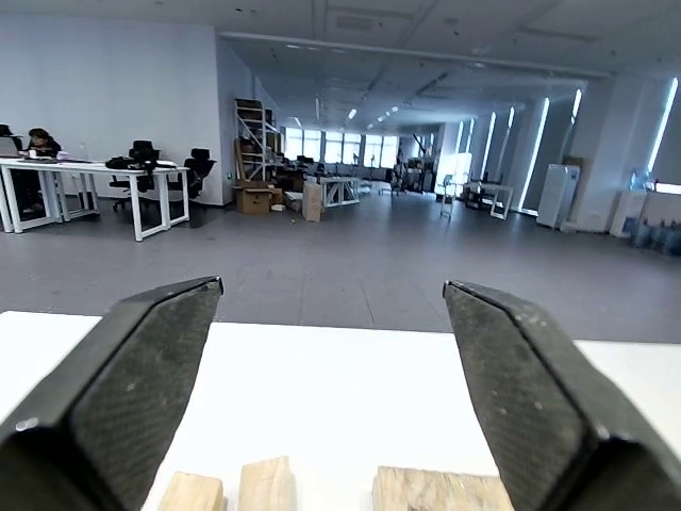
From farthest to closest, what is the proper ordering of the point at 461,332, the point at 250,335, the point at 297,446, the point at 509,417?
the point at 250,335, the point at 297,446, the point at 461,332, the point at 509,417

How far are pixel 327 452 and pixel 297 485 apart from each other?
37 millimetres

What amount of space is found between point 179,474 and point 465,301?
9.33 inches

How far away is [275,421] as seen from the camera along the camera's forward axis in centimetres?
30.1

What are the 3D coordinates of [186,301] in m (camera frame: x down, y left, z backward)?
(0.007, 0.037, -0.079)

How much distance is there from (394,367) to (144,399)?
0.36 metres

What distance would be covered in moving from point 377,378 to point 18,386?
0.36 metres

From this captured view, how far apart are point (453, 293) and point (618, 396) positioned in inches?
1.80

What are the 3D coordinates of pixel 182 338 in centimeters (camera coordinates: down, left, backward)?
(1.6, 3.7, -7.7)

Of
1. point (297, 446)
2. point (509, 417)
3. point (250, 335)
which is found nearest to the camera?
point (509, 417)

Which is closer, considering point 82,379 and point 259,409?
point 82,379

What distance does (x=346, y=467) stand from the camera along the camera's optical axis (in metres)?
0.26

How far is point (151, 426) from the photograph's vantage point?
6.4 centimetres

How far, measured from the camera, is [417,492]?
22.0 centimetres

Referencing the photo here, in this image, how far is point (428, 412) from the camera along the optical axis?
0.33 m

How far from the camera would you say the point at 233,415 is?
0.30m

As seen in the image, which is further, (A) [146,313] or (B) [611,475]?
(A) [146,313]

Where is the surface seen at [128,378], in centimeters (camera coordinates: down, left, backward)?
(1.9, 3.8, -5.8)

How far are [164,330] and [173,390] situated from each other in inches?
0.56

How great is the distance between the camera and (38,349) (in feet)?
1.20

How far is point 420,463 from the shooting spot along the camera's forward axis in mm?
272

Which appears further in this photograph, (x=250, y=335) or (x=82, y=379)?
(x=250, y=335)

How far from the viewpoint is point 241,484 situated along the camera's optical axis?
0.22m
